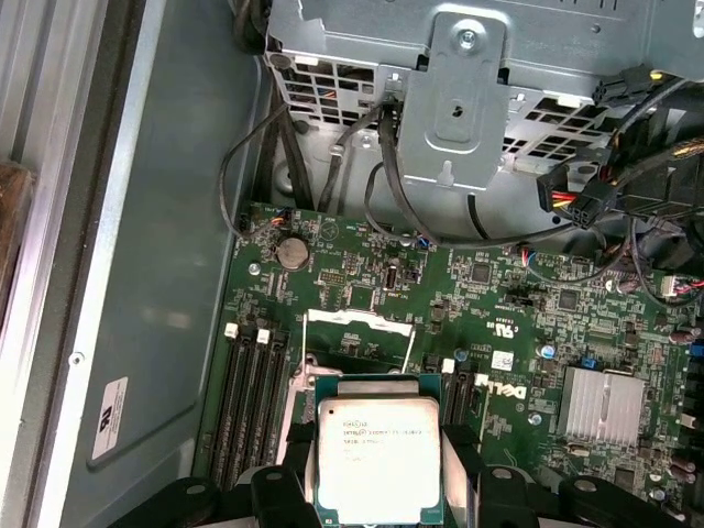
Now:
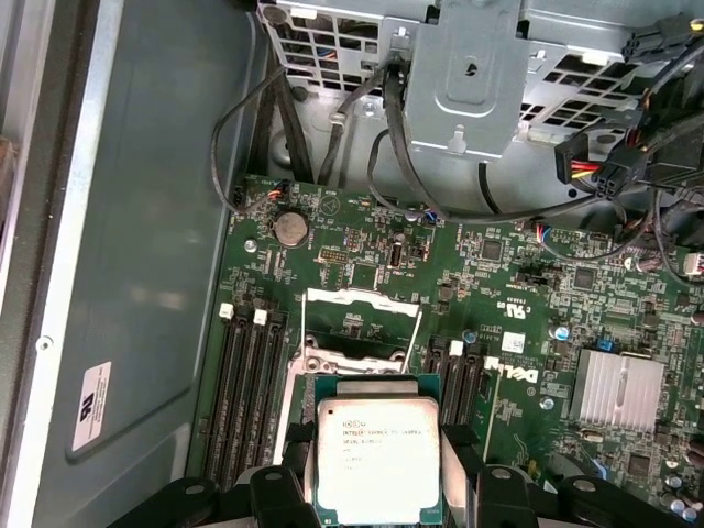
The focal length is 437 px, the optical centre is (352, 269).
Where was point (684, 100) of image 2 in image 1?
[650, 139]
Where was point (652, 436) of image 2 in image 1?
[636, 450]
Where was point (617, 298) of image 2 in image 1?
[599, 318]
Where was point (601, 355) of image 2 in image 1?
[585, 373]
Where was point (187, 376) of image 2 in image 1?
[193, 392]
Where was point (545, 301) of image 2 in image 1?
[531, 322]
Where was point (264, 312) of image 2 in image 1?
[267, 332]
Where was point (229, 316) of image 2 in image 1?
[233, 335]
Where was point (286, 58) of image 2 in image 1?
[289, 96]
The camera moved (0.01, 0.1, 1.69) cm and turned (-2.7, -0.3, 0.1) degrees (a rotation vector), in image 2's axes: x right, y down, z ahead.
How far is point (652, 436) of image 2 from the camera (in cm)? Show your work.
Match in image 1: (636, 450)
Lens distortion: small
Without the rotation = (636, 450) rotated by (2.7, 0.3, -0.1) degrees = (634, 426)
Parallax in x = 634 - 652 = -18 px
Pixels from centre = 634 - 352 = 282 px
Depth = (focal length * move right - pixels from centre * move ahead) / parallax = (437 * 0.01 - 282 * 1.69) / (-18) = (4.37 - 476.58) / (-18) = -472.21 / (-18) = 26.2 cm
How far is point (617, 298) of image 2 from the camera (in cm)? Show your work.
Match in image 1: (599, 318)
Lens distortion: small
Without the rotation = (599, 318) rotated by (2.7, 0.3, -0.1) degrees = (601, 297)
Parallax in x = 601 - 617 = -16 px
Pixels from centre = 601 - 352 = 249 px
Depth = (focal length * move right - pixels from centre * move ahead) / parallax = (437 * 0.01 - 249 * 1.69) / (-16) = (4.37 - 420.81) / (-16) = -416.44 / (-16) = 26.0 cm
